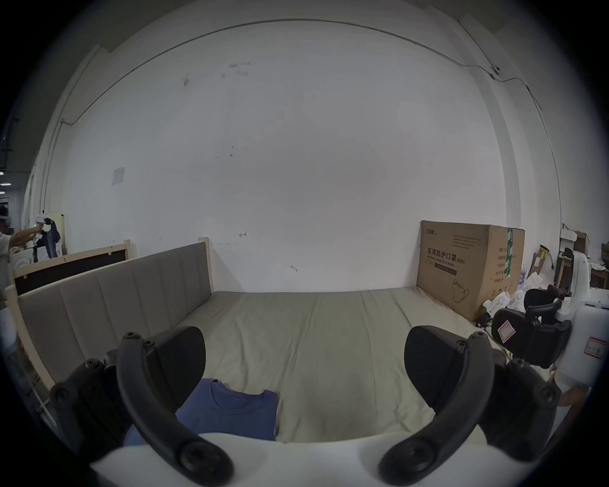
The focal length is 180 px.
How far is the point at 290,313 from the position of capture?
2.941ft

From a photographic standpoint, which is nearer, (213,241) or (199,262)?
(199,262)

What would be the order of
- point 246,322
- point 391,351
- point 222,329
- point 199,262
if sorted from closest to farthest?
point 391,351, point 222,329, point 246,322, point 199,262

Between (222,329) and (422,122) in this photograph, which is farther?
(422,122)

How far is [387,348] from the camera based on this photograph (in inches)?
22.20

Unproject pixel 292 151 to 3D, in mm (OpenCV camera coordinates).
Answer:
(-80, -606, 1072)

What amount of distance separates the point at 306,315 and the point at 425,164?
1.330 meters

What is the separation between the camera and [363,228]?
1145 mm

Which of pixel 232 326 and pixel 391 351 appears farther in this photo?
pixel 232 326

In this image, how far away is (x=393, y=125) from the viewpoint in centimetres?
103.4

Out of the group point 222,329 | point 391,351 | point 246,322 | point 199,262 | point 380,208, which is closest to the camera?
point 391,351

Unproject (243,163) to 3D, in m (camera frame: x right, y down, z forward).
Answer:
(-0.405, -0.537, 1.074)

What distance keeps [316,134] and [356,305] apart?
1.106 metres

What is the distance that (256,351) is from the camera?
0.578 meters

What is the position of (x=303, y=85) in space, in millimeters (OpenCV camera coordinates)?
(-10, -1182, 1001)

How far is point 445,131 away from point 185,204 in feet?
7.057

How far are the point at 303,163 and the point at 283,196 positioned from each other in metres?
0.251

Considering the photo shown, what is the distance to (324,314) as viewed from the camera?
880 mm

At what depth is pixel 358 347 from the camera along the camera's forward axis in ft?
1.972

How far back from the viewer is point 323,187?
1.107 meters

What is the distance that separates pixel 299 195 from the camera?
1112 mm

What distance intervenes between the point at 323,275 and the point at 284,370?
744 mm

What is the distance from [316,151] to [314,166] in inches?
4.28
